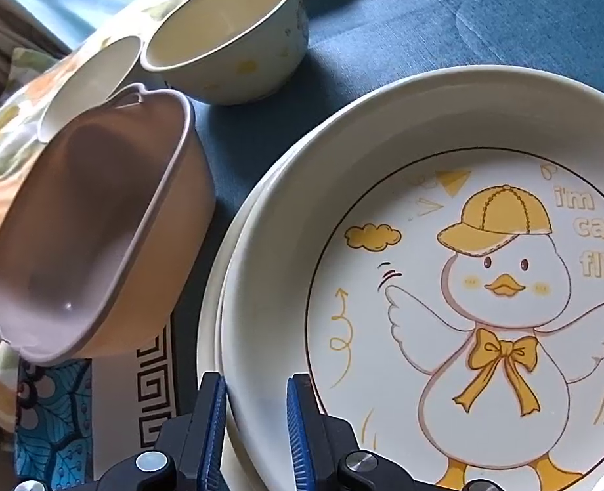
Does the pink basin at <100, 236> sit beyond the 40 cm mark from the camera? Return a boolean.
Answer:
False
Length of the straight line joining the pink basin at <100, 236> and the spot at <505, 48>? Answer in centimetres.
Answer:
28.8 cm.
Which is nearest the camera out of the spot at <505, 48> and the spot at <276, 232>?
Answer:
The spot at <276, 232>.
I want to know how far the spot at <528, 198> is from the camera. Answer in centimetres.
Answer:
13.6 cm.
Estimate the camera's range to the spot at <358, 218>. Answer in centimetres.
Answer:
15.7 cm.
So how far away from us is the spot at <513, 280> in this picture? Answer in centimetres.
Answer:
12.7 cm.
How far is the spot at <358, 218> located from the spot at <193, 321>? Answer in centimetres.
Answer:
9.8 cm.
